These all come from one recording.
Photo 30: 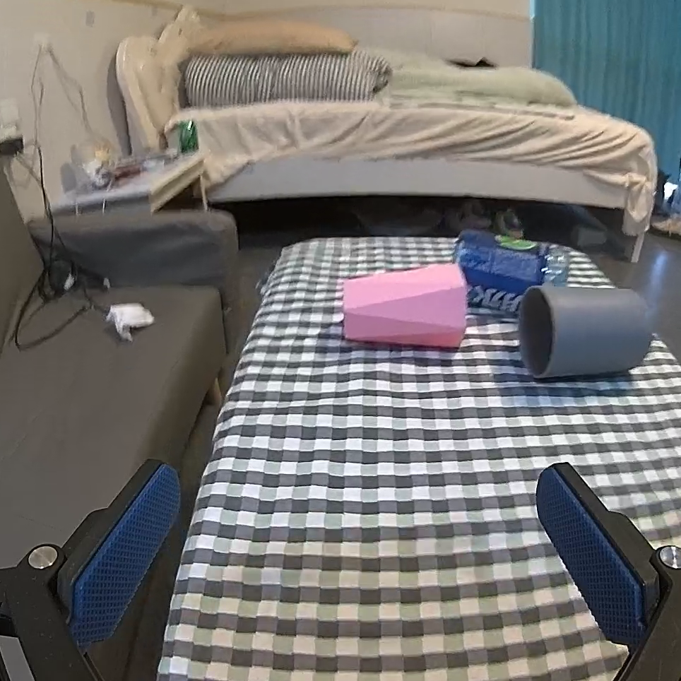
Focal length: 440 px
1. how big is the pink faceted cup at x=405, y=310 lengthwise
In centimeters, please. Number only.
9.6
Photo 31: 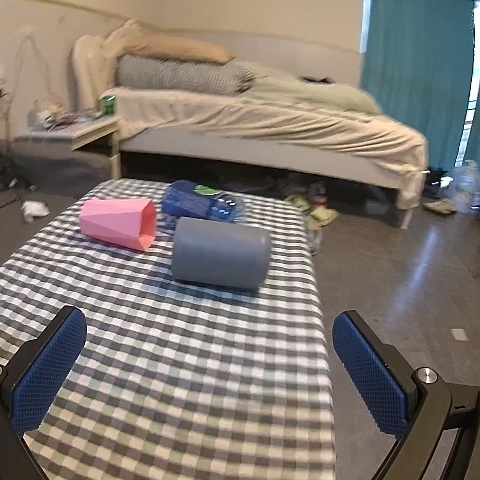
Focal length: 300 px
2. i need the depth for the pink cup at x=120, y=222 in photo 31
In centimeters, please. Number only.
35.7
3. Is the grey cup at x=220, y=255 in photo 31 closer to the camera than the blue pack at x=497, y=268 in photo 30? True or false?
True.
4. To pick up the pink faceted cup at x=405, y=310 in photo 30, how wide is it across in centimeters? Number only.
6.0
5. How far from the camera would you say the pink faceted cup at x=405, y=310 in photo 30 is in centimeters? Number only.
33.1
